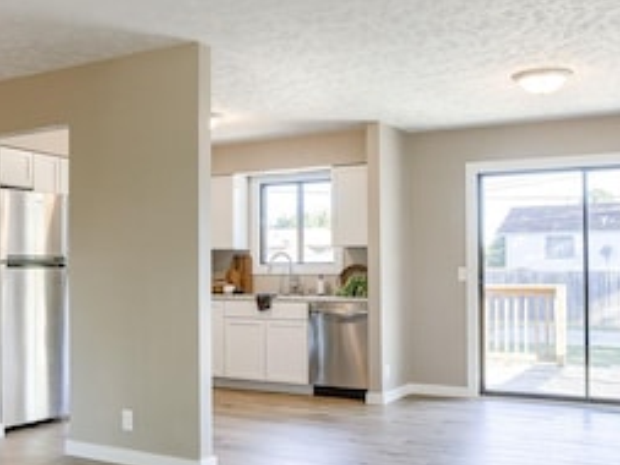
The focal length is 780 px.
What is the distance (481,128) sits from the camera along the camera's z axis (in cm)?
757

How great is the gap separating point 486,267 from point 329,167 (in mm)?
1794

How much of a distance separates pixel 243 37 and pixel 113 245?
4.90 ft

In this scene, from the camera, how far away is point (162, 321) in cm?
459

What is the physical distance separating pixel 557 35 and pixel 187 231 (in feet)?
7.77

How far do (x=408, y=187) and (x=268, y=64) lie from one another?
9.98ft

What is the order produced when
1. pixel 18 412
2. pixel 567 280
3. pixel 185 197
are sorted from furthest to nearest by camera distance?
pixel 567 280
pixel 18 412
pixel 185 197

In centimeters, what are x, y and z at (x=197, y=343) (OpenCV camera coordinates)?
(-67, 66, 446)

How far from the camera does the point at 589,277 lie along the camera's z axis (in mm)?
7226

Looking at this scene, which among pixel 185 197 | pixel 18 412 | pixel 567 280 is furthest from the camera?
pixel 567 280

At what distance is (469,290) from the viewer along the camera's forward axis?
7.54 metres

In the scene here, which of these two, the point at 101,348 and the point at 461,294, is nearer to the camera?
the point at 101,348

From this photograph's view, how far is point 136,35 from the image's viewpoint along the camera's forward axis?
446 centimetres

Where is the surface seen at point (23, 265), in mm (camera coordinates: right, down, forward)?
(-2195, 255, 5728)

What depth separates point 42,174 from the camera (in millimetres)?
6096

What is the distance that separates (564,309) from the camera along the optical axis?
7.33m

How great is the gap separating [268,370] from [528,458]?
3.28m

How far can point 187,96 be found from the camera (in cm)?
462

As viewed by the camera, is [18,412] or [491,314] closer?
[18,412]

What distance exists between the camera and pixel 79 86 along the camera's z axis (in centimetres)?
504

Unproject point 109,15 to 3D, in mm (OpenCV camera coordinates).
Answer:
(-1068, -1130, 4103)

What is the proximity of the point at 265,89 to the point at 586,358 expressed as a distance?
12.6 feet

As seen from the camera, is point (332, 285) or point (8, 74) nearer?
point (8, 74)
